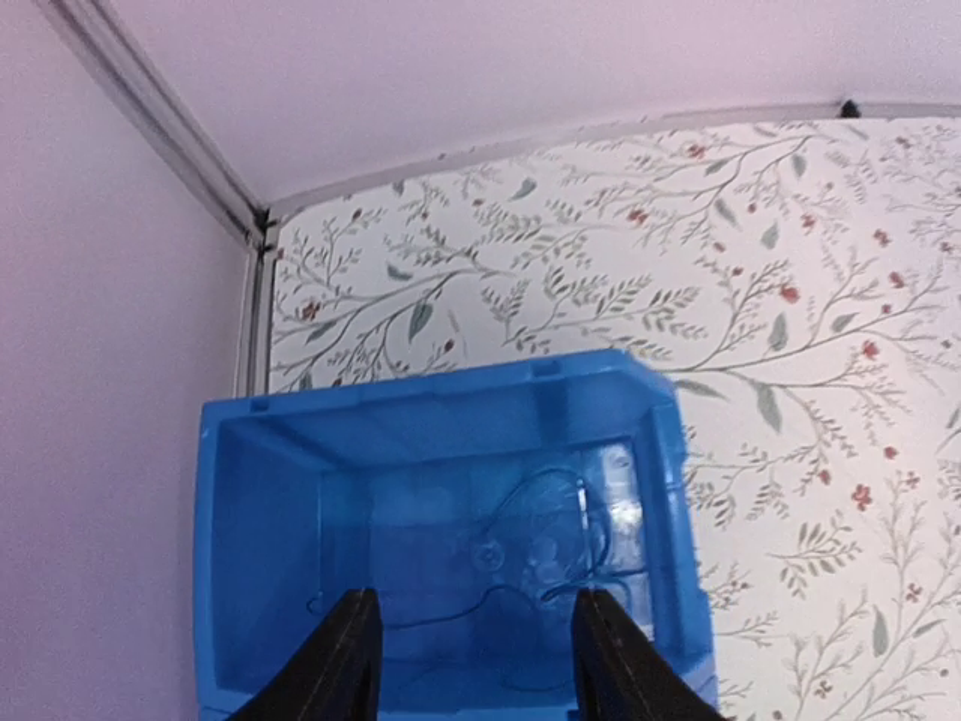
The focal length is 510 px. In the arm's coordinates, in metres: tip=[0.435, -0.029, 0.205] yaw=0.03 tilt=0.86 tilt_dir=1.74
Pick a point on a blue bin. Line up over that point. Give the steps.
Blue bin: at (478, 494)
Going straight down, the gripper lands at: (534, 579)
Error right in the picture ~ -0.032 m
Error up in the picture ~ 0.052 m
Picture right, in the arm's axes = (cos(yaw), sin(yaw)) = (cos(0.03), sin(0.03)) = (1.000, 0.030)
Picture up, in the arm's axes = (-sin(yaw), cos(yaw)) = (-0.030, 1.000)
Move = error right * picture right + error up * picture up = -0.032 * (1.000, 0.030) + 0.052 * (-0.030, 1.000) = (-0.034, 0.051) m
Target = tip + move = (0.435, -0.029) + (-0.034, 0.051) = (0.401, 0.022) m
Distance to move = sqrt((-0.034)**2 + 0.051**2) = 0.061 m
Lined up to begin with (within 0.02 m)? 0.061 >= 0.02, so no
